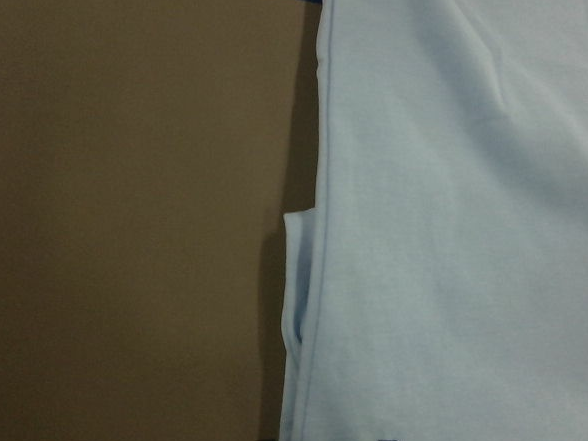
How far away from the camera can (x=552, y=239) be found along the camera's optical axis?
19.8 centimetres

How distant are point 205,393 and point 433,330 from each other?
0.088m

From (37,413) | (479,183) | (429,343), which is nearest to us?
(37,413)

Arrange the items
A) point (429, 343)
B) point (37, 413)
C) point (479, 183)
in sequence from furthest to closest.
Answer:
point (479, 183) → point (429, 343) → point (37, 413)

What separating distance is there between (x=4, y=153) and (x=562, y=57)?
251mm

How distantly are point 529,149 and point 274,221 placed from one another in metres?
0.121

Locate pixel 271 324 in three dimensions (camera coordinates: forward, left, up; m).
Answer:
(0.173, 0.008, -0.039)

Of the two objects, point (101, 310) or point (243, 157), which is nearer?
point (101, 310)

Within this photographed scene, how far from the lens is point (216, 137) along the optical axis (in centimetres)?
18.8

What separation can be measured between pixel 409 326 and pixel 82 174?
0.136 meters

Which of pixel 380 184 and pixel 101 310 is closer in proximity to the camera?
pixel 101 310

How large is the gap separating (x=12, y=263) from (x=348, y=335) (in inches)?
4.79

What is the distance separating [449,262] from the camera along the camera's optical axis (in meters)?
0.188

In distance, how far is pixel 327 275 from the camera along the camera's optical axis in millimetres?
173

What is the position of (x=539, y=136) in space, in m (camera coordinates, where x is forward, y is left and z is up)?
(0.211, -0.112, 0.038)

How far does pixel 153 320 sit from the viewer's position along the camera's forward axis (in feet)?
0.544

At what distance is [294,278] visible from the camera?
172 millimetres

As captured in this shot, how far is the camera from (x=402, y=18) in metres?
0.216

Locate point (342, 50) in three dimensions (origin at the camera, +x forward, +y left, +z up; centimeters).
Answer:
(20.7, -2.2, 7.6)

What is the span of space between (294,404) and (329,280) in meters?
0.045

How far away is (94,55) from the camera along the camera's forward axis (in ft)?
0.618

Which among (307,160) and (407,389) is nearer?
(407,389)

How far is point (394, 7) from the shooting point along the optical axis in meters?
0.217
